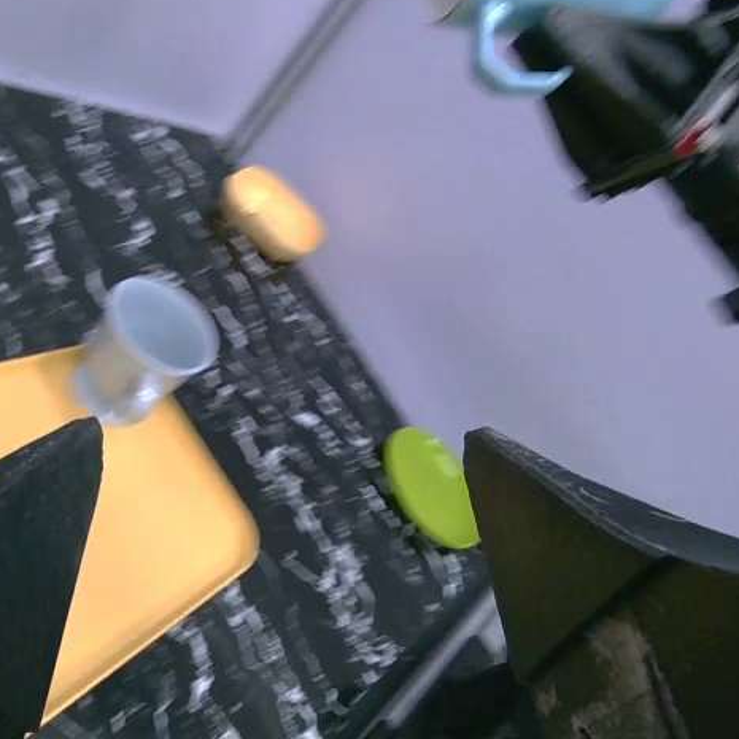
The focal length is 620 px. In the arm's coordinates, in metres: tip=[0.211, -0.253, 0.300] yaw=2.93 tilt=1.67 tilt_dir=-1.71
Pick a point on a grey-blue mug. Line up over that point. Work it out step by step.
Grey-blue mug: at (493, 7)
Going straight down, the gripper lands: left of the image
Error right in the image: about 0.041 m
Error up in the image: about 0.209 m
Image right, in the arm's axes = (cos(yaw), sin(yaw)) = (cos(2.93), sin(2.93)) = (-0.978, 0.210)
Image up, in the arm's axes = (-sin(yaw), cos(yaw)) = (-0.210, -0.978)
Move = error right * image right + error up * image up = 0.041 * (-0.978, 0.210) + 0.209 * (-0.210, -0.978) = (-0.084, -0.196) m
Goal = tip + move = (0.211, -0.253) + (-0.084, -0.196) = (0.127, -0.449) m
Length of the move = sqrt((-0.084)^2 + (-0.196)^2) = 0.213 m
Lined up already (within 0.02 m)? 0.213 >= 0.02, so no
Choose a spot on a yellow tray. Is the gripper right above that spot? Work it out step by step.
Yellow tray: at (172, 533)
Going straight down, the gripper lands: left of the image
Error right in the image: about 0.109 m
Error up in the image: about 0.158 m
Image right, in the arm's axes = (cos(yaw), sin(yaw)) = (cos(2.93), sin(2.93)) = (-0.978, 0.210)
Image up, in the arm's axes = (-sin(yaw), cos(yaw)) = (-0.210, -0.978)
Move = error right * image right + error up * image up = 0.109 * (-0.978, 0.210) + 0.158 * (-0.210, -0.978) = (-0.140, -0.132) m
Goal = tip + move = (0.211, -0.253) + (-0.140, -0.132) = (0.071, -0.385) m
Length of the move = sqrt((-0.140)^2 + (-0.132)^2) = 0.192 m
Lined up (within 0.02 m)? 0.192 >= 0.02, so no
